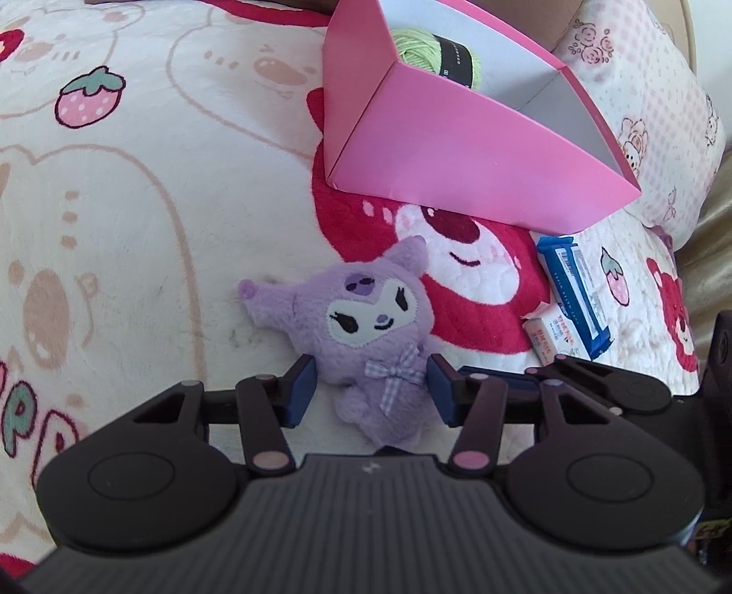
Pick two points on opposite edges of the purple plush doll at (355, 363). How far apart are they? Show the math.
Physical span ≈ 9.3 cm
Edges: (331, 267), (377, 446)
Span in pixels = √((377 − 331)² + (446 − 267)²) = 185 px
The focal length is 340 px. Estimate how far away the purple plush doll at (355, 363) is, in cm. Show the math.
Distance from the camera = focal length × physical span / span in pixels = 340 × 9.3 / 185 = 17.1 cm
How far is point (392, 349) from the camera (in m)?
0.156
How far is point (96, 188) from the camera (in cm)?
14.6
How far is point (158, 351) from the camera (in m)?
0.134
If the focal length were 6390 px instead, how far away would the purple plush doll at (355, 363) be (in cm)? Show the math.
Distance from the camera = focal length × physical span / span in pixels = 6390 × 9.3 / 185 = 321.2 cm
